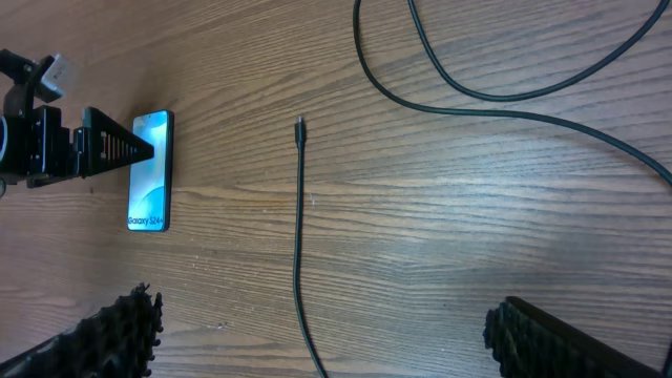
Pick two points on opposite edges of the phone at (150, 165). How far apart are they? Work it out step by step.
Real size ≈ 15.5 cm
Edges: (147, 230), (154, 113)
Size in pixels = √((154 - 147)² + (230 - 113)²) = 117 px
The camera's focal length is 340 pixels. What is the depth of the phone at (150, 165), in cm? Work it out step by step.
Depth = focal length · real size / size in pixels = 340 · 15.5 / 117 = 45.0 cm
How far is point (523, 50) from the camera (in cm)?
27.2
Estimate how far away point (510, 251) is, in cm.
26.4
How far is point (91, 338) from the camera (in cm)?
6.8
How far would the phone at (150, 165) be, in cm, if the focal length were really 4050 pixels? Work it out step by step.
Depth = focal length · real size / size in pixels = 4050 · 15.5 / 117 = 536.5 cm
